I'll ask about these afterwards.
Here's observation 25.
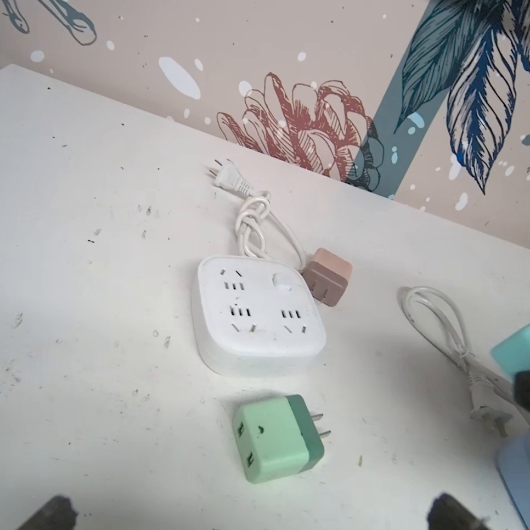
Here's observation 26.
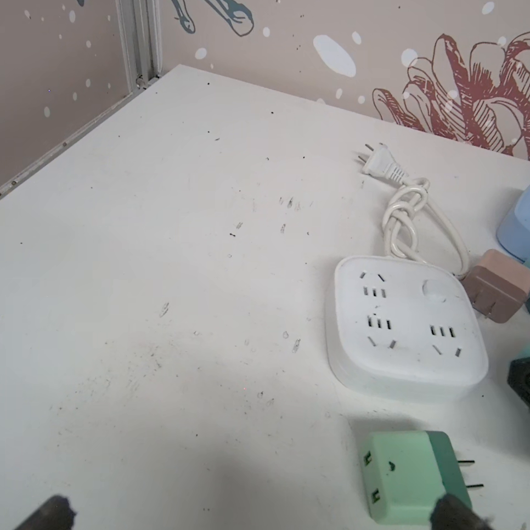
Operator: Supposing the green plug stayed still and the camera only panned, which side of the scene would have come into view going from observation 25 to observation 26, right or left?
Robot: Left.
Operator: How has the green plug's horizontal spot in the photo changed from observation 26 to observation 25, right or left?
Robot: Left.
